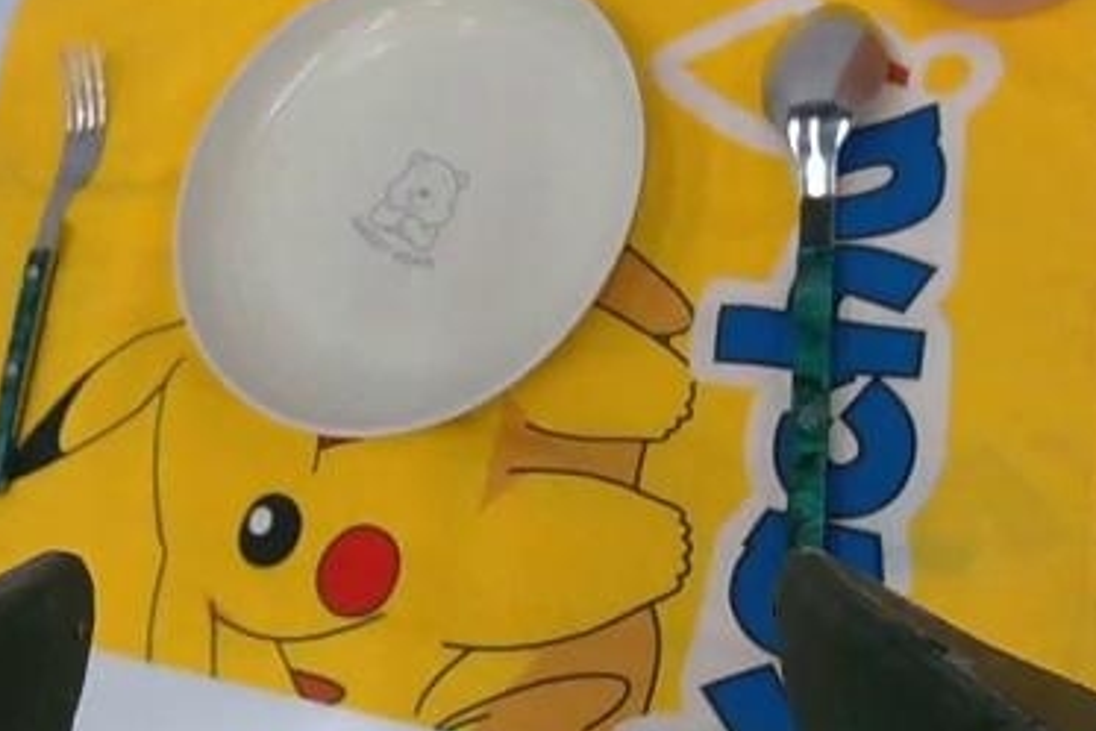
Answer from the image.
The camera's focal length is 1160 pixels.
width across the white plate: 19.7 cm
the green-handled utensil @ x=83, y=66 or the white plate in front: the white plate
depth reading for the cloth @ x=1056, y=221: 35.7 cm
